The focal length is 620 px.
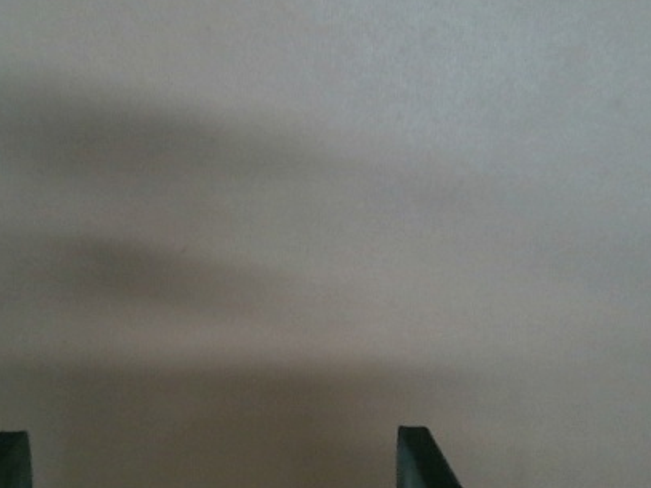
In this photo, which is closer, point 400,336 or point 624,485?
point 400,336

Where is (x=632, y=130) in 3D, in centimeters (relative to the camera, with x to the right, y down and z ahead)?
(15.9, -6.0, 33.7)

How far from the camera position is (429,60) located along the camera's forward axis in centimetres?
31.3

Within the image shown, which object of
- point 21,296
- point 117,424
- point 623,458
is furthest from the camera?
point 623,458

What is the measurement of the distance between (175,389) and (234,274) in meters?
0.075

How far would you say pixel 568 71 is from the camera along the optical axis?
1.063 feet

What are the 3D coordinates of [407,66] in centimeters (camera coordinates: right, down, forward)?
(4.0, -8.9, 31.2)

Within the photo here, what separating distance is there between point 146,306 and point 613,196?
10.08 inches

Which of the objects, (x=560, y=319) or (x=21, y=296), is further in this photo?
(x=560, y=319)

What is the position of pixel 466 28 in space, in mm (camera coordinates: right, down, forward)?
(69, -108, 311)

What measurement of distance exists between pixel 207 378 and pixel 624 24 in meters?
0.285

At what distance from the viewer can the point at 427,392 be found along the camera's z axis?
0.363m

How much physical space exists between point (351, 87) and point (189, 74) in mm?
81

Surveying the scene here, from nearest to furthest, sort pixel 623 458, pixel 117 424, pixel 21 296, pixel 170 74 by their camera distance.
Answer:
pixel 170 74, pixel 21 296, pixel 117 424, pixel 623 458

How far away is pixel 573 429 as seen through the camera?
381 millimetres

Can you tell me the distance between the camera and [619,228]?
1.152 ft

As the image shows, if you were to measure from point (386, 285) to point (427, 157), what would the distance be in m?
0.072

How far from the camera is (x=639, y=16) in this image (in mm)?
321

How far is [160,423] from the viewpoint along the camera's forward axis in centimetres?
34.8

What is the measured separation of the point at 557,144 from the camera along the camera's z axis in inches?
13.14

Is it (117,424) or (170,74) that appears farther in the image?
(117,424)

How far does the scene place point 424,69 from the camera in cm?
31.4

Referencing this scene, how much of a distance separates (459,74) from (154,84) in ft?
0.504
